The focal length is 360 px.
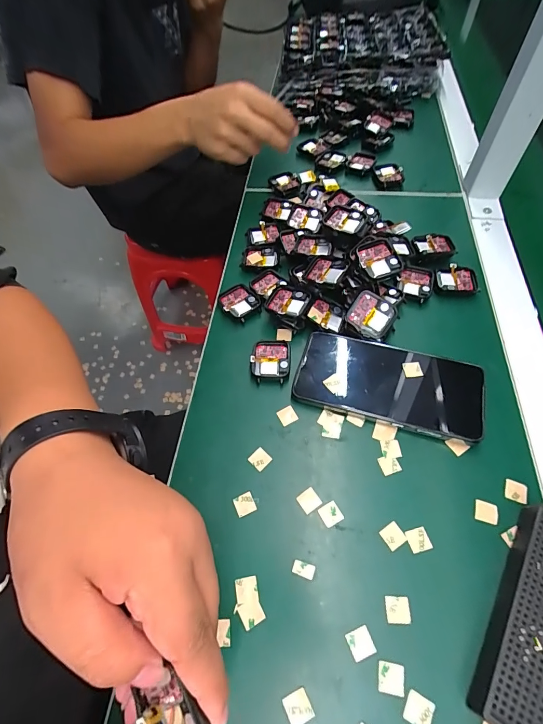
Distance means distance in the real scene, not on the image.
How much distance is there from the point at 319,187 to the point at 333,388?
0.945 feet

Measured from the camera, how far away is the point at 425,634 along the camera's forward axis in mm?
241

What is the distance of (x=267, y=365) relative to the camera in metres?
0.352

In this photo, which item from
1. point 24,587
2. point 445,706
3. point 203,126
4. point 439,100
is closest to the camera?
point 24,587

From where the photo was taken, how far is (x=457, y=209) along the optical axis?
470mm

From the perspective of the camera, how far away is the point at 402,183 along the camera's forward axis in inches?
19.45

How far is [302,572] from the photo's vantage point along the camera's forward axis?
0.866 ft

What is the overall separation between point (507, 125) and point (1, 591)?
600 millimetres

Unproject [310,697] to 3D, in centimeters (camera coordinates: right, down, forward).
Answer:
(2.4, 21.1, 22.7)

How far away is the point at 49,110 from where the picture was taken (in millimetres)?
535

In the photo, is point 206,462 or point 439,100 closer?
point 206,462

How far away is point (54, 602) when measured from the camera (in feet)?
0.496

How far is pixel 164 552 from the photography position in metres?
0.157

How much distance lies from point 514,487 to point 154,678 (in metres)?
0.279

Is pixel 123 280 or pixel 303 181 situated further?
pixel 123 280

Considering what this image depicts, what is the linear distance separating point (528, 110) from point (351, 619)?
518mm

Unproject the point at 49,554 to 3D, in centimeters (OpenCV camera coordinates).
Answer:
(-9.5, 8.3, 15.4)

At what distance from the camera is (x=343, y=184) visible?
51.6 centimetres

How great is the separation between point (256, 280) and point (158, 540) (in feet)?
1.003

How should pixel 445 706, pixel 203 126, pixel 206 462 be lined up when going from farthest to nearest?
pixel 203 126
pixel 206 462
pixel 445 706

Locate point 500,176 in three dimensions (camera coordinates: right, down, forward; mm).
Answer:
(285, -230, 447)

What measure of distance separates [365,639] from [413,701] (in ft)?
0.131

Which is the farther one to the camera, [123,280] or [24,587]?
[123,280]
